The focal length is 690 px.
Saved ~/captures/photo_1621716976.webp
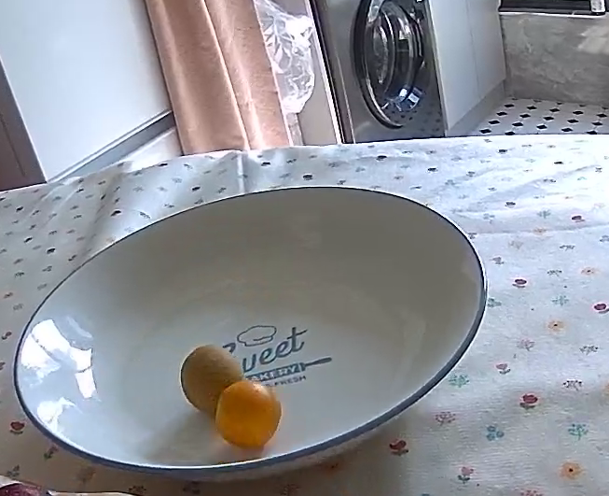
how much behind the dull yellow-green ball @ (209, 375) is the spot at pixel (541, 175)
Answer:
Depth difference is 18 centimeters.
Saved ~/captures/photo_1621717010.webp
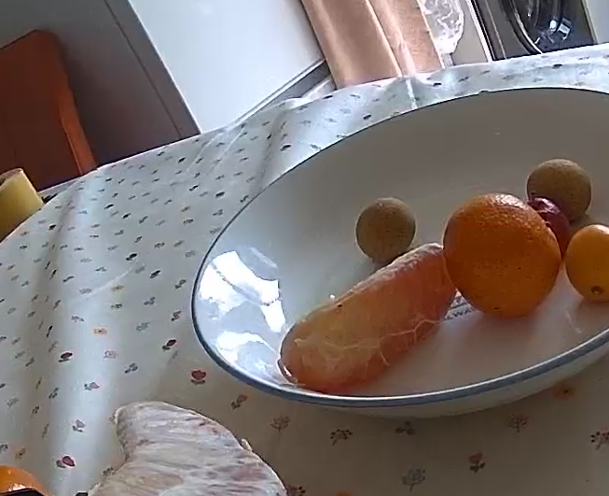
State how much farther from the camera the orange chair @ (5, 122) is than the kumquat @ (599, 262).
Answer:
Approximately 96 centimeters.
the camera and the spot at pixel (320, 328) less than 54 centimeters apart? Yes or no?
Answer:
Yes
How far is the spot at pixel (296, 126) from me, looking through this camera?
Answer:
Roughly 49 centimeters from the viewpoint.
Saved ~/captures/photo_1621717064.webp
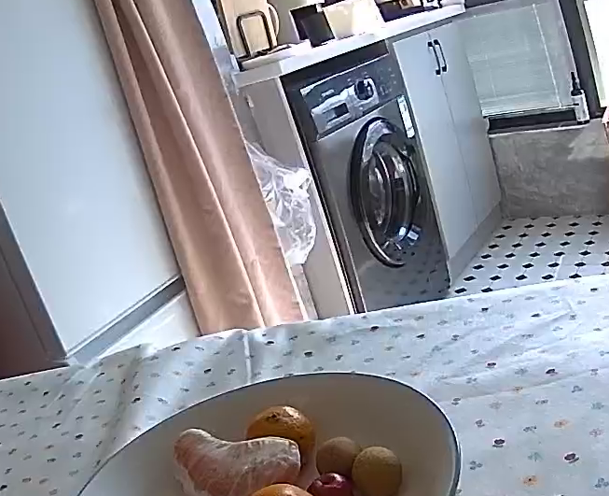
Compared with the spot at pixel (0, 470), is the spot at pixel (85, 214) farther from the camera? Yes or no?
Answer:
Yes
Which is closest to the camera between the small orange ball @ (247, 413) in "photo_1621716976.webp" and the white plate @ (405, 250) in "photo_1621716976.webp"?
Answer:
the small orange ball
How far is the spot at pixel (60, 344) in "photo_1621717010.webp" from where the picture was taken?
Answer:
About 34 centimeters.
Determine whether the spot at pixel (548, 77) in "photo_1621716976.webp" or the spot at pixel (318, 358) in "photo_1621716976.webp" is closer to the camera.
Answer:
The spot at pixel (318, 358) in "photo_1621716976.webp" is the nearer one.
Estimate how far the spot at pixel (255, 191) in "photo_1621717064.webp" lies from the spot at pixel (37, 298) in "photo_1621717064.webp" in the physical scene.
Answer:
Close to 53 centimeters.
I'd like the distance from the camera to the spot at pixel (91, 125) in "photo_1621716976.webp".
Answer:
About 116 centimeters.
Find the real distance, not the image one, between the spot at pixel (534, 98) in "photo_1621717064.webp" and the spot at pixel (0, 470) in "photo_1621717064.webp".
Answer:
approx 272 centimeters
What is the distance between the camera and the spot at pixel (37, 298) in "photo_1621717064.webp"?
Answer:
The depth is 111 centimeters.
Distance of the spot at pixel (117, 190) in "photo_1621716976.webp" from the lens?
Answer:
It's about 52 centimeters away.
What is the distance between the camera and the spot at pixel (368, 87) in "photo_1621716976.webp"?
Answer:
About 186 centimeters from the camera.
